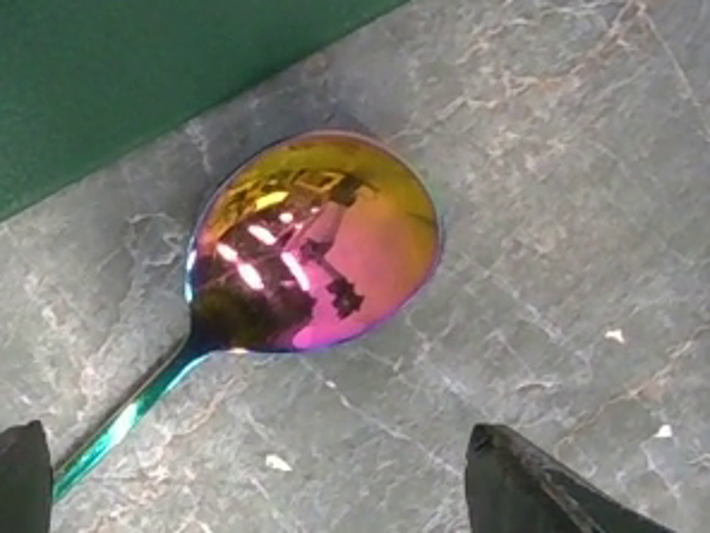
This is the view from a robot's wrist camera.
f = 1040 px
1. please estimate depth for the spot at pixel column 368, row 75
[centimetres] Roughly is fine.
20 cm
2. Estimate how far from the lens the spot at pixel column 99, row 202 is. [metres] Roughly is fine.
0.20 m
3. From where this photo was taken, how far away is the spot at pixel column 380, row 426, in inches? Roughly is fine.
8 in
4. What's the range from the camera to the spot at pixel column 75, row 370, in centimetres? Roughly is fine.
21 cm
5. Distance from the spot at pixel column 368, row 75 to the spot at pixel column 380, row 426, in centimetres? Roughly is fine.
7 cm
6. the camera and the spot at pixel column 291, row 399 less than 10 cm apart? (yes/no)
no
